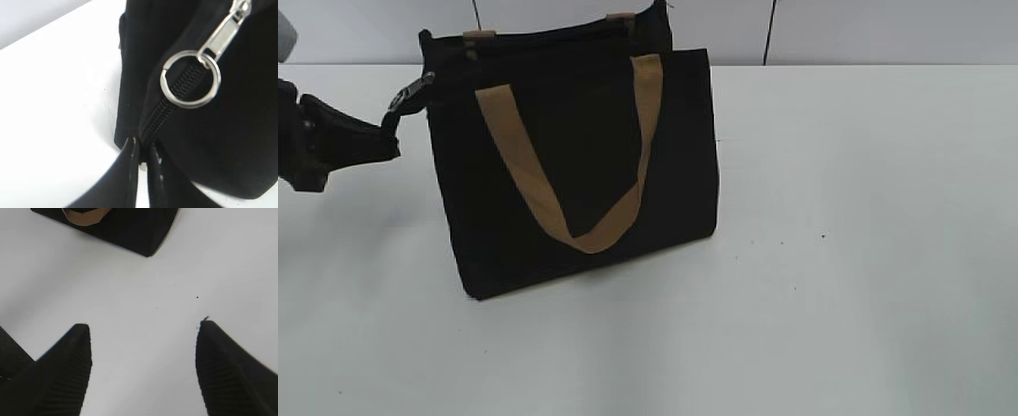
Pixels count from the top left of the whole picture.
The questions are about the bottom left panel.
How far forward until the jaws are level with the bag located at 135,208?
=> ~358 mm.
